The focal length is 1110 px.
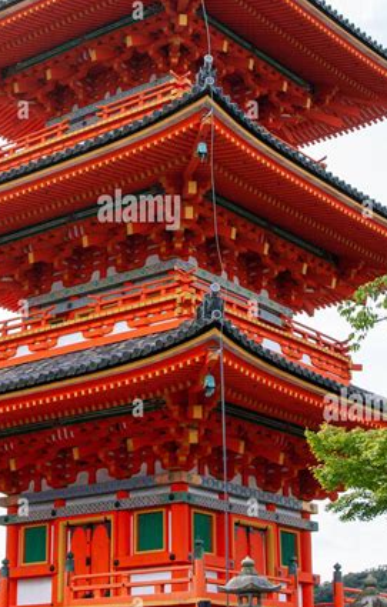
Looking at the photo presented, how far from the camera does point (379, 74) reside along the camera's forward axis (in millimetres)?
26785

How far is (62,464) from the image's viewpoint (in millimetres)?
21954

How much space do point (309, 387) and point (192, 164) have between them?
484 centimetres

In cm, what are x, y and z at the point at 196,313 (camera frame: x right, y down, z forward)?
(5, 17, 1881)

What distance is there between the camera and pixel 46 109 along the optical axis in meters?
26.6

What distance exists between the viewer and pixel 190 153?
21276 millimetres

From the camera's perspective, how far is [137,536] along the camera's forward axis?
68.1ft

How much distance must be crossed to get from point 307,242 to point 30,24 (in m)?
7.96

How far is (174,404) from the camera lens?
1986 centimetres

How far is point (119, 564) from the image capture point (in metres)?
20.7

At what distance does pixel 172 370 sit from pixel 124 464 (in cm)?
324

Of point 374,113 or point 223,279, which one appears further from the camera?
point 374,113

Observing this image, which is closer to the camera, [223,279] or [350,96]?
[223,279]

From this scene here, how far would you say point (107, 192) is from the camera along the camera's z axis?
22.8 m

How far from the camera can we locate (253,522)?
22.4 metres

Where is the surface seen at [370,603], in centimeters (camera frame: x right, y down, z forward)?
(299, 508, 1923)

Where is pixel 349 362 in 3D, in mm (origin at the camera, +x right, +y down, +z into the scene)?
(3536, 1324, 25483)

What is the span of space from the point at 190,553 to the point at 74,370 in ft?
12.6

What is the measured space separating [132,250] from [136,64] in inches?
189

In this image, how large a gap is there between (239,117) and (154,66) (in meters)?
5.03
